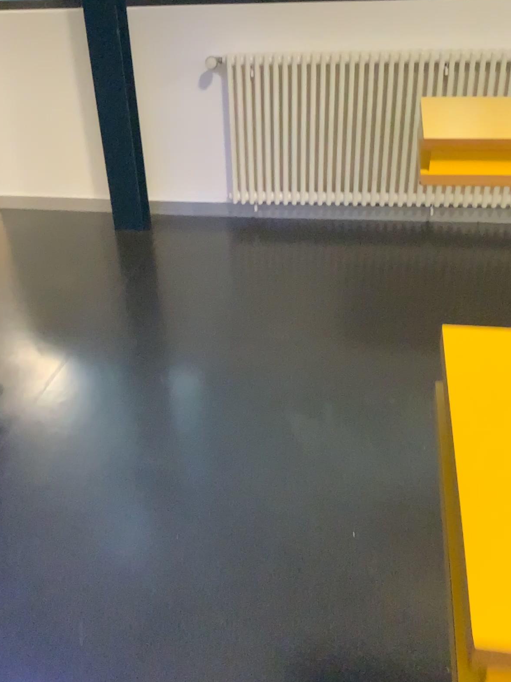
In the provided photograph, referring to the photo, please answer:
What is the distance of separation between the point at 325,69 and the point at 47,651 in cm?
284

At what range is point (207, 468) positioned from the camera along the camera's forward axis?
2.08m

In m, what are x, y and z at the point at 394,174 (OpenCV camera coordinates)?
(0.71, -0.85, 3.59)

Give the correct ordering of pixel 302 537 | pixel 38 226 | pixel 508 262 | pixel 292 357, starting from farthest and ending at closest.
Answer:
1. pixel 38 226
2. pixel 508 262
3. pixel 292 357
4. pixel 302 537

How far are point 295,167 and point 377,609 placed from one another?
2.51m

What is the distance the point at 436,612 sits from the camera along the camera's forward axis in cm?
163

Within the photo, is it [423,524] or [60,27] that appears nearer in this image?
[423,524]

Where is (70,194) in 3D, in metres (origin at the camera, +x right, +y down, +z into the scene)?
(-1.08, -0.85, 4.04)

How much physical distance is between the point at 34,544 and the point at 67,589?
7.6 inches

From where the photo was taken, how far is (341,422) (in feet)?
7.37

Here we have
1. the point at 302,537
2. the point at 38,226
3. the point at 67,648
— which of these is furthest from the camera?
the point at 38,226

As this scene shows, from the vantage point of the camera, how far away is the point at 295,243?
3589 mm

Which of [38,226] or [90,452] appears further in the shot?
[38,226]

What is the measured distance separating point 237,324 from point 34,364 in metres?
0.80

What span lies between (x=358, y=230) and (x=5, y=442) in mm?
2173

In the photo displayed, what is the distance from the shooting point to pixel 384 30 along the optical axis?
10.8ft

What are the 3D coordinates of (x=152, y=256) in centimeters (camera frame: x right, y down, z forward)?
(-52, -42, 349)

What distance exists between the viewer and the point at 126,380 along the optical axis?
2.50 metres

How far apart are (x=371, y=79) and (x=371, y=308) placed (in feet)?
4.01

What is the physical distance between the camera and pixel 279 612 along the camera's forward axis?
1.63 metres

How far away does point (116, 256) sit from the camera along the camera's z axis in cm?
349

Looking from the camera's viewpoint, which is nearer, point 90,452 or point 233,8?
point 90,452

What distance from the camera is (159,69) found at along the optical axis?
3570 millimetres
